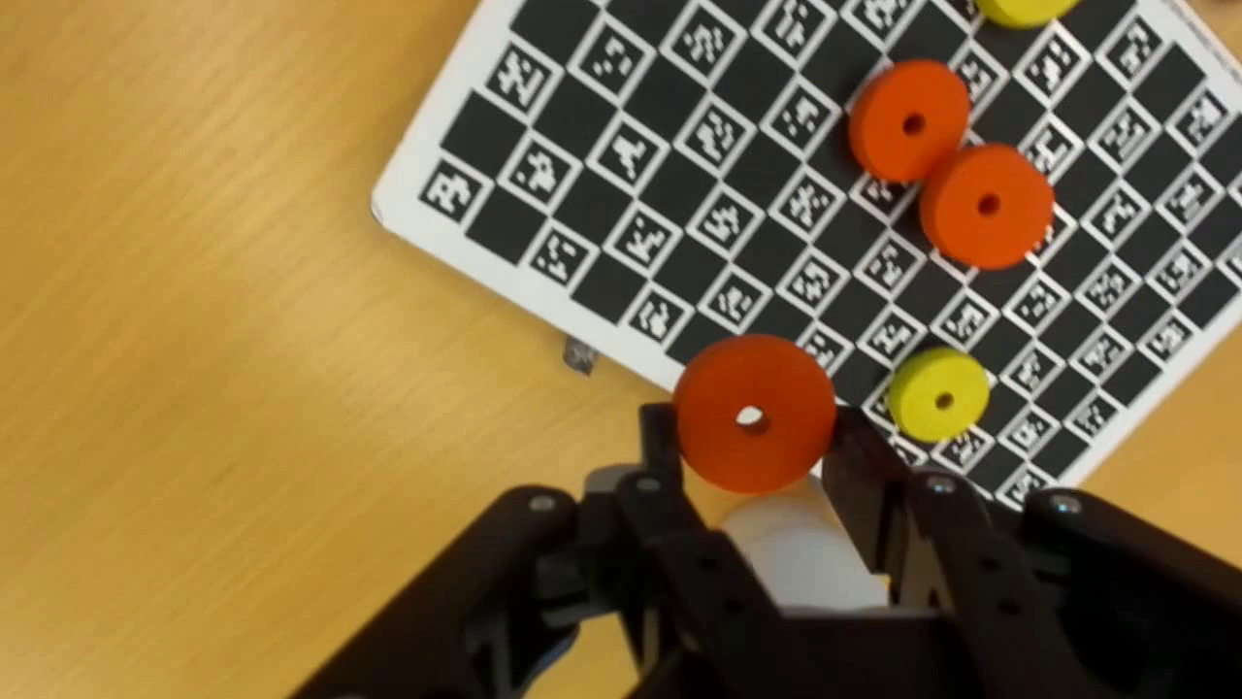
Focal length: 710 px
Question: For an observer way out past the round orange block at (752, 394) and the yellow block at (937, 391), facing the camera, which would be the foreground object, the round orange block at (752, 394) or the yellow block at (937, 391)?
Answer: the yellow block

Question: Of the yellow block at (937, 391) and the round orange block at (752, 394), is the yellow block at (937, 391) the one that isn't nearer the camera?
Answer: yes

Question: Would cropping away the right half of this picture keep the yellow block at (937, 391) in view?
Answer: no

